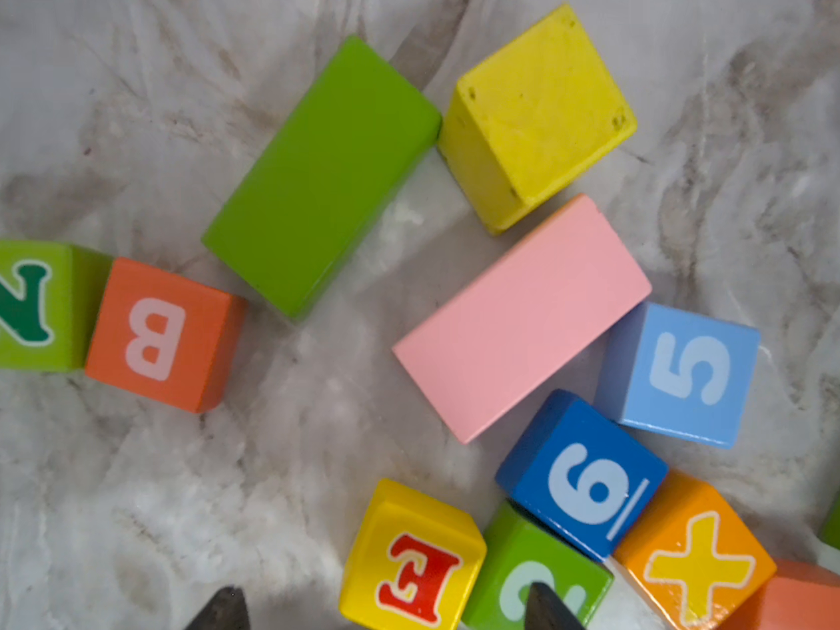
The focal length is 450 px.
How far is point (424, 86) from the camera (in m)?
0.12
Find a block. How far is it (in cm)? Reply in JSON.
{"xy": [565, 284], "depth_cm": 10.6}
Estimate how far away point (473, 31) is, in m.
0.12
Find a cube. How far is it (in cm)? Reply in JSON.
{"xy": [681, 359], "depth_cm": 10.8}
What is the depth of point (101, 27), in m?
0.12
